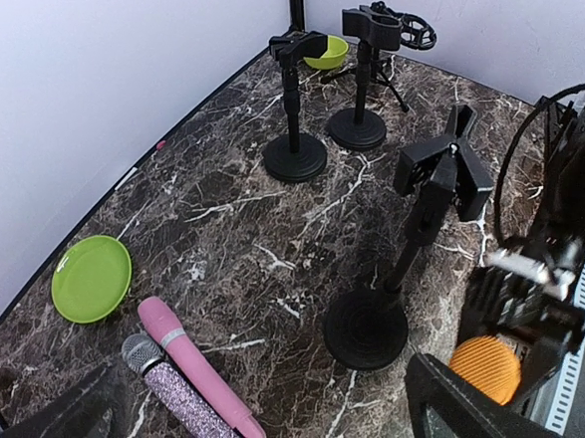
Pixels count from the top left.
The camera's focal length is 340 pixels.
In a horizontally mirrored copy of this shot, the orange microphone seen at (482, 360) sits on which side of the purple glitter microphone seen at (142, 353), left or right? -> left
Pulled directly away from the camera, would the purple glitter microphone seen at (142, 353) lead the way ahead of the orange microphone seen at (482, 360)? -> yes
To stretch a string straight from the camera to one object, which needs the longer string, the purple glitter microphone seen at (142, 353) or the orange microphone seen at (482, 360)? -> the purple glitter microphone
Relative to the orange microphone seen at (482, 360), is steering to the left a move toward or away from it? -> away from
